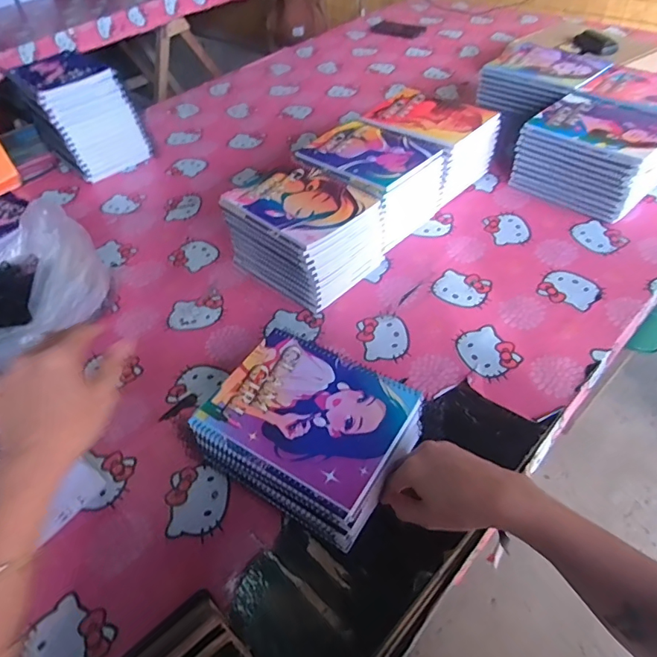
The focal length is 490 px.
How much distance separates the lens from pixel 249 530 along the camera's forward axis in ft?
1.720

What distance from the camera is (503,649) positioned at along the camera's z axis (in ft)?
3.961

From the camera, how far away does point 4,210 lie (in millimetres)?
939

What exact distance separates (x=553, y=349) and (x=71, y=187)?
99.4cm

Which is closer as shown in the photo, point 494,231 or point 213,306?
point 213,306

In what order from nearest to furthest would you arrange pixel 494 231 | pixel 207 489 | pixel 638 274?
1. pixel 207 489
2. pixel 638 274
3. pixel 494 231

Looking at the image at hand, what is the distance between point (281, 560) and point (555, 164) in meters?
0.764

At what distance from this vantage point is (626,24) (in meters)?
1.545

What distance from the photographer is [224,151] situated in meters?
1.117

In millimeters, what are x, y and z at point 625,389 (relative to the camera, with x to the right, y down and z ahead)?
(1004, 205, 1663)

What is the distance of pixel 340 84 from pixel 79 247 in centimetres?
90.6

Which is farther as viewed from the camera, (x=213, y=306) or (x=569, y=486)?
(x=569, y=486)

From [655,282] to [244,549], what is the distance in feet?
2.272

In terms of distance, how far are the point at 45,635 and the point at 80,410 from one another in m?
0.276

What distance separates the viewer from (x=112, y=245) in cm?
90.0

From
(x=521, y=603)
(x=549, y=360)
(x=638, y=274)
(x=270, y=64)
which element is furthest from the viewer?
(x=270, y=64)

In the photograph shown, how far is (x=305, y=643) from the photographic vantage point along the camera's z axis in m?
0.452

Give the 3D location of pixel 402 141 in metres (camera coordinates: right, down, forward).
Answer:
(0.127, -0.319, 0.839)

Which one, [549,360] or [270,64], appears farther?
[270,64]

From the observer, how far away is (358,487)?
0.458 m

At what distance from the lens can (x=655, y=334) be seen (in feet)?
4.708

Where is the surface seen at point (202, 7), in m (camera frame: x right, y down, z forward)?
(-0.598, -1.530, 2.341)

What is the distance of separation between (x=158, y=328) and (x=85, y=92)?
0.578m
